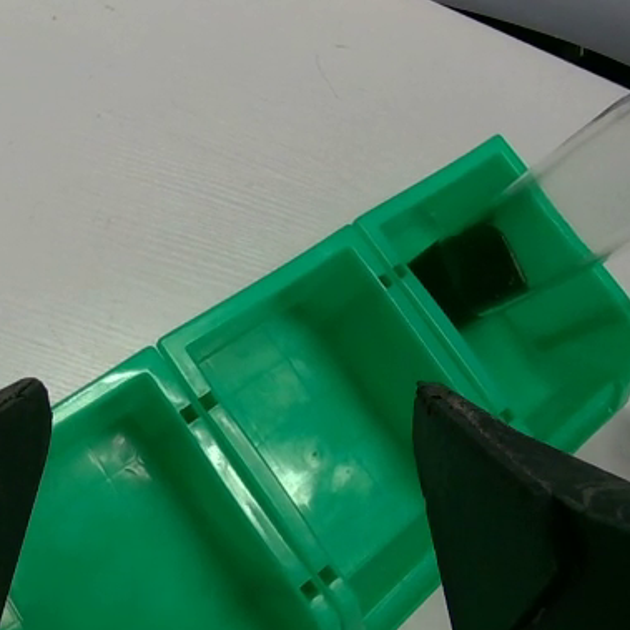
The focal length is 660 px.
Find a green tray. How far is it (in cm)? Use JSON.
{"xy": [225, 552], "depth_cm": 32.2}
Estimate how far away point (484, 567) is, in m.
0.102
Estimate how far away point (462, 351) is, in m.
0.325
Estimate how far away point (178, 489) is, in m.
0.331
